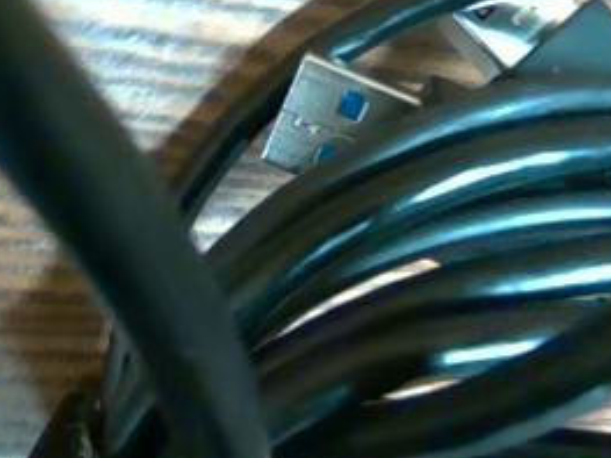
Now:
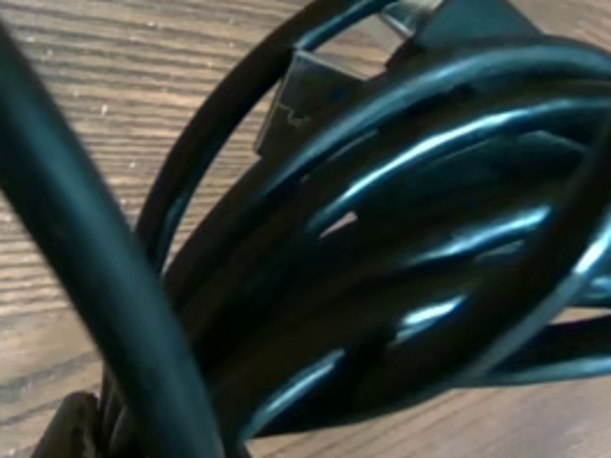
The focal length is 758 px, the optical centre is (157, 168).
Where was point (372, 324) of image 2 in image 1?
on the gripper
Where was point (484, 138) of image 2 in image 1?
moved
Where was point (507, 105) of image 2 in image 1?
moved
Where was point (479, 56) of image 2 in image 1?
moved
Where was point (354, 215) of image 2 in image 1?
moved
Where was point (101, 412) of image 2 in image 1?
on the gripper
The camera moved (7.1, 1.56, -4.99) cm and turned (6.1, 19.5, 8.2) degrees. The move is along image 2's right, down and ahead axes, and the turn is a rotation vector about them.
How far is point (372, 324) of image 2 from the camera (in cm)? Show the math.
In image 1: it moves with the camera, so can't triangulate
Depth ~ 7.8 cm
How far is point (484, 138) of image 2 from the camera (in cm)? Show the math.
In image 1: it moved, so can't triangulate
Depth ~ 8.6 cm
